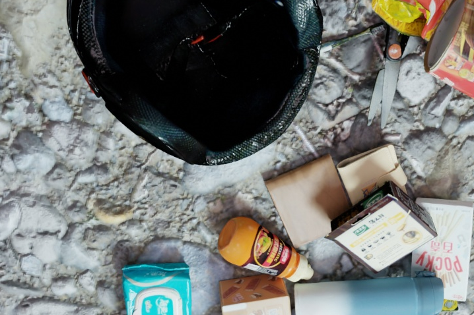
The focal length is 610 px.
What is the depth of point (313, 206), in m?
0.854
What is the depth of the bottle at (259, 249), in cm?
86.0
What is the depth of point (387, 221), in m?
0.826
